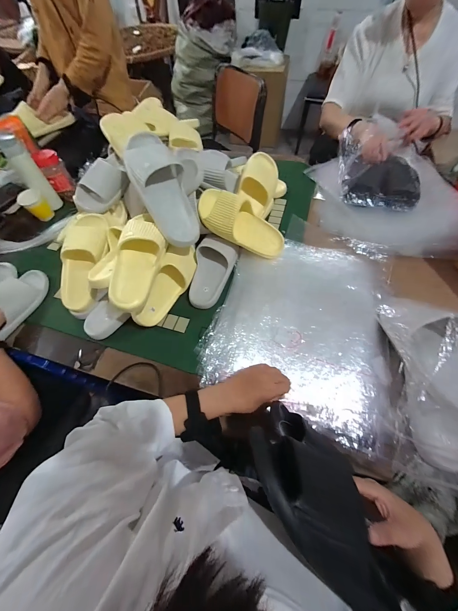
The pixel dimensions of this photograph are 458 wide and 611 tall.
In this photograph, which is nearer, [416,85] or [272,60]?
[416,85]

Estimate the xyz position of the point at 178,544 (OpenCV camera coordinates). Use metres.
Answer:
(-0.041, 0.196, 0.195)

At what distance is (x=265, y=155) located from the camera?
647 mm

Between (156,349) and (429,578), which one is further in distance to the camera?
(156,349)

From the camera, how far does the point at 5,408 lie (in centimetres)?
46.6

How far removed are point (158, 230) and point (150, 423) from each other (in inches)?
15.64

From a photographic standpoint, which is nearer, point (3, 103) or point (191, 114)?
point (3, 103)

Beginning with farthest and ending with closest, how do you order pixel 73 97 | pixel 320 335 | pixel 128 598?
pixel 73 97
pixel 320 335
pixel 128 598

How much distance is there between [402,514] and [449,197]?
76.7cm

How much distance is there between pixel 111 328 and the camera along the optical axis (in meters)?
0.563

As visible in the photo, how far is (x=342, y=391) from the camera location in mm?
475

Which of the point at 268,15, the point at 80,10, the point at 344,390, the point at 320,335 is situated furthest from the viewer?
the point at 268,15

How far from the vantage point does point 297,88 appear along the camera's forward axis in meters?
1.874

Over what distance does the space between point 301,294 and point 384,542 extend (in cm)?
42.8

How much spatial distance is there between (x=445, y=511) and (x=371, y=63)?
124.3 cm

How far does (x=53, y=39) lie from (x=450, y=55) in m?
1.326

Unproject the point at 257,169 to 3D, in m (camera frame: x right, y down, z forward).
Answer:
(0.076, -0.358, 0.624)

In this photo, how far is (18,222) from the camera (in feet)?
2.610

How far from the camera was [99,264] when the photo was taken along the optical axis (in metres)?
0.568

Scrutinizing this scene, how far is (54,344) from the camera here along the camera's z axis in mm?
583

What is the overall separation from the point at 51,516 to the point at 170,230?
49.5cm

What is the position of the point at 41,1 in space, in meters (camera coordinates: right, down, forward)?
(-0.591, -0.960, 0.748)

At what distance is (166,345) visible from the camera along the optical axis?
22.10 inches
